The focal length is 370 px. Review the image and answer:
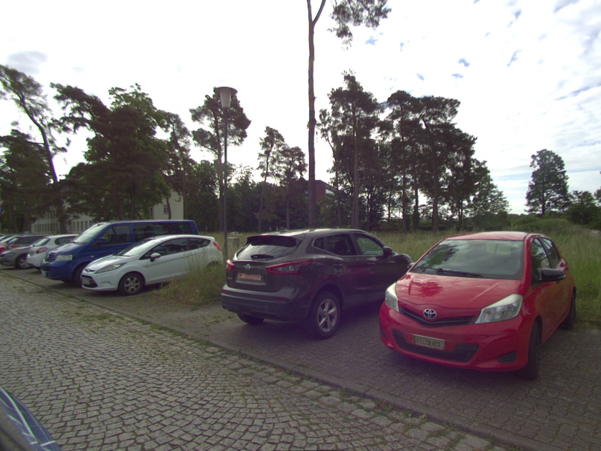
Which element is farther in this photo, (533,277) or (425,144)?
(425,144)

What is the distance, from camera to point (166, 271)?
10434mm

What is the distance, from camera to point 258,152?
7447 cm

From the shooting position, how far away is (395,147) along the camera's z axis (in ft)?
165

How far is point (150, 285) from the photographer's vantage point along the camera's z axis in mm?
10777

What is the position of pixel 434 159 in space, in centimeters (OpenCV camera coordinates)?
(1774, -851, 4879)

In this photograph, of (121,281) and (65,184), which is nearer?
(121,281)

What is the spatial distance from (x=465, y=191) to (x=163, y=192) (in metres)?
38.3

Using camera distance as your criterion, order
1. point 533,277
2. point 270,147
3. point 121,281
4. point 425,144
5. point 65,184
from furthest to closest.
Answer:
point 270,147, point 425,144, point 65,184, point 121,281, point 533,277

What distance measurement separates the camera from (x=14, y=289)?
1085 centimetres

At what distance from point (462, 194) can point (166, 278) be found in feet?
141

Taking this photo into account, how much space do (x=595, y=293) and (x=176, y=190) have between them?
247ft

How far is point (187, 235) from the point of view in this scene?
1125 centimetres

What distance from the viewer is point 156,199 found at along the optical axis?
46.7 m

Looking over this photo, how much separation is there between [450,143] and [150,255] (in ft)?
154

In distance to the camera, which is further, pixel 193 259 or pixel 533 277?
pixel 193 259

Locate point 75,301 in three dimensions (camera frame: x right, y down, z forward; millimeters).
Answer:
(-5276, 1727, 9012)

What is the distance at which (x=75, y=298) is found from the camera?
9114 mm

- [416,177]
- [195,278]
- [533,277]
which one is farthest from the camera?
[416,177]

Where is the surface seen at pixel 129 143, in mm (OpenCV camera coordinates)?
(-15120, -7062, 33688)

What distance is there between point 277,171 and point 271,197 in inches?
209

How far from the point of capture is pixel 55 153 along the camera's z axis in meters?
46.5

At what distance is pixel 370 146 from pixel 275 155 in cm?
3305
